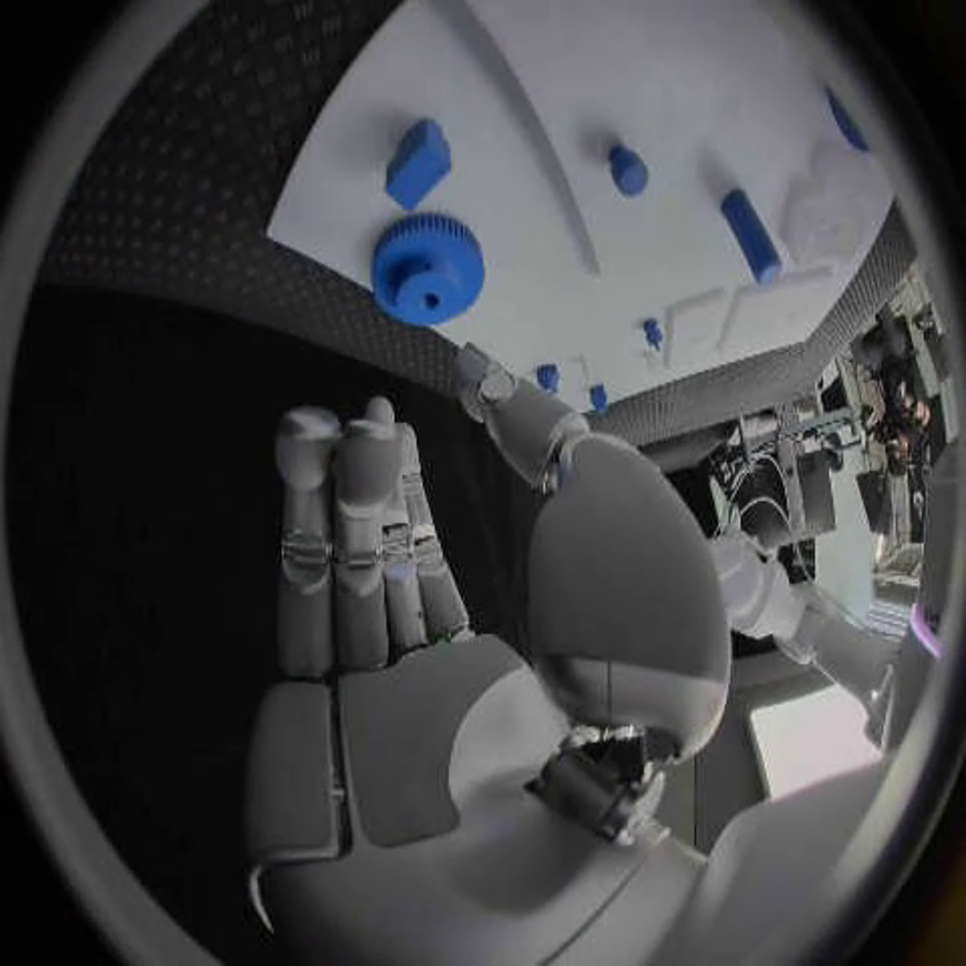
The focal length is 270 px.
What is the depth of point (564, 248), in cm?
12.5
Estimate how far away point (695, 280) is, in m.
0.13
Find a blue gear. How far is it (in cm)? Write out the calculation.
Position in the image: (427, 270)
Endpoints: (428, 214), (428, 325)
Apparent size = 325 - 214 = 111 px
True size ≈ 4.9 cm
Distance from the camera = focal length * true size / apparent size = 270 * 4.9 / 111 = 11.9 cm
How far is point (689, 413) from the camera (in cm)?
43.8
